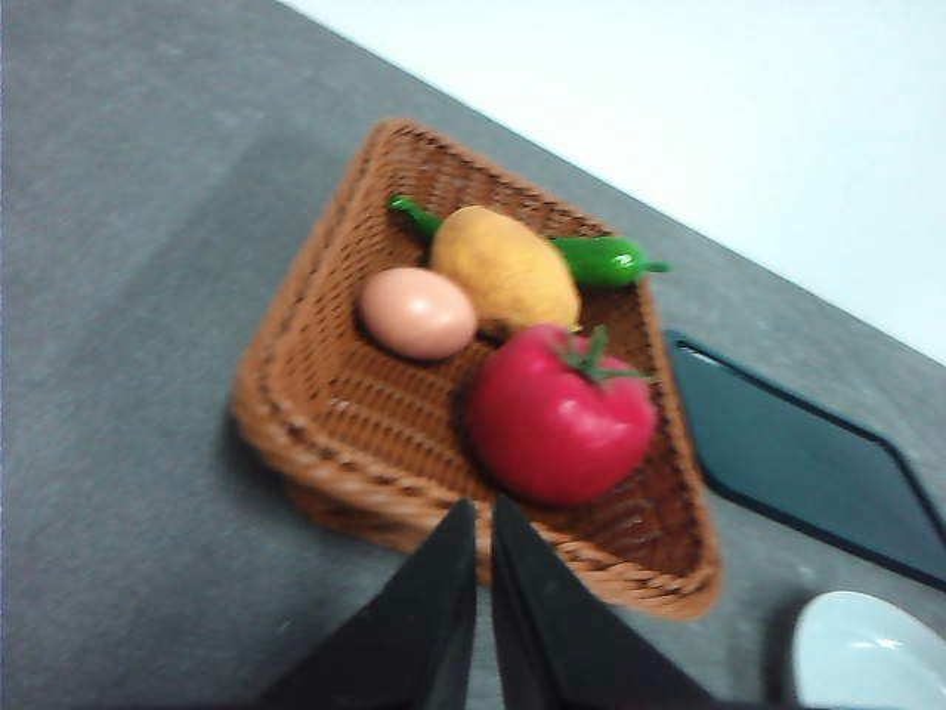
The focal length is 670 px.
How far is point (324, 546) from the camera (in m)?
0.26
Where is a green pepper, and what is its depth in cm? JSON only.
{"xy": [599, 259], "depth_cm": 41.3}
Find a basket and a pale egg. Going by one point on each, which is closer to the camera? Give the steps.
Basket: at (312, 401), depth ≈ 28.2 cm
Pale egg: at (419, 311), depth ≈ 31.8 cm
Comparison: 28.2 < 31.8
Answer: basket
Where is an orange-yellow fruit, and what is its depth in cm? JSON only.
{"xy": [504, 268], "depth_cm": 35.2}
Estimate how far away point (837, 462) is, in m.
0.53
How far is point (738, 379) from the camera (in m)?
0.55
